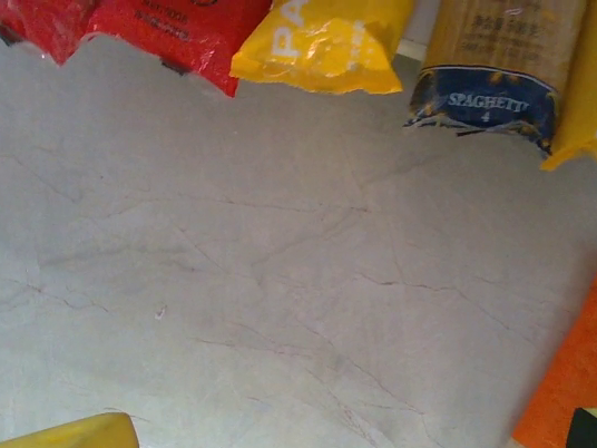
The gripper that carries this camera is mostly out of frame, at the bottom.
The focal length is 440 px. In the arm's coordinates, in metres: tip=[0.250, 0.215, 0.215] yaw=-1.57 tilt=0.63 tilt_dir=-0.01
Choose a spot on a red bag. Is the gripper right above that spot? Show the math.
Red bag: at (196, 36)
Going straight down, the gripper lands at: (349, 373)
Gap right in the picture ≈ -0.080 m
Gap up in the picture ≈ 0.182 m
Picture right, in the arm's axes = (cos(yaw), sin(yaw)) = (cos(-1.57), sin(-1.57)) = (0.001, -1.000)
Picture up, in the arm's axes = (-sin(yaw), cos(yaw)) = (1.000, 0.001)
Move = gap right · picture right + gap up · picture up = -0.080 · (0.001, -1.000) + 0.182 · (1.000, 0.001) = (0.182, 0.080) m
Target = tip + move = (0.250, 0.215) + (0.182, 0.080) = (0.432, 0.295) m
Length of the move = √(0.182² + 0.080²) = 0.199 m
Lined up (within 0.02 m)? 0.199 ≥ 0.02, so no
